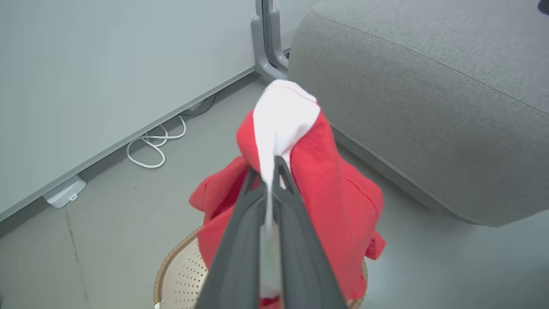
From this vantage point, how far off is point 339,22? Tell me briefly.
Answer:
Estimated at 15.8 inches.
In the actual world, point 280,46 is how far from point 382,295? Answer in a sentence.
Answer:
I get 31.4 inches.
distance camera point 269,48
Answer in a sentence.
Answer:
That's 30.2 inches.
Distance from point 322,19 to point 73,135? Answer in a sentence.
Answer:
That's roughly 25.0 inches.
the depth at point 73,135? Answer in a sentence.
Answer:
It's about 19.1 inches away.
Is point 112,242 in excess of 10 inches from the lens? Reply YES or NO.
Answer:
YES.
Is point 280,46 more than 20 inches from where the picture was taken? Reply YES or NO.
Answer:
YES.
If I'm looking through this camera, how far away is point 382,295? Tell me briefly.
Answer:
About 16.0 inches.
